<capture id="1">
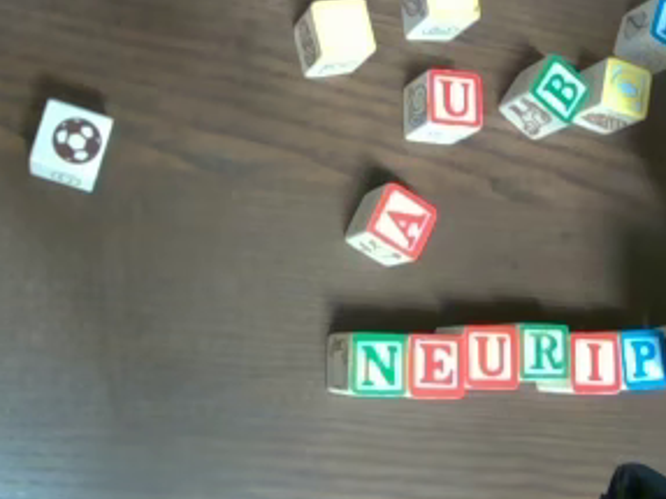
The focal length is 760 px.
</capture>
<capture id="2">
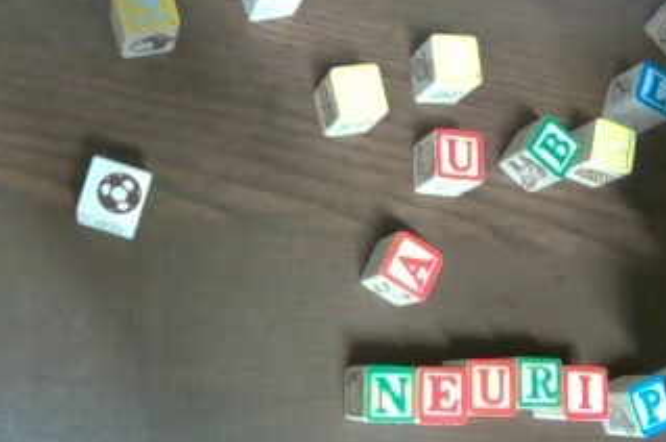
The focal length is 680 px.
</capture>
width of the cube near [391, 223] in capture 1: 1.5 inches
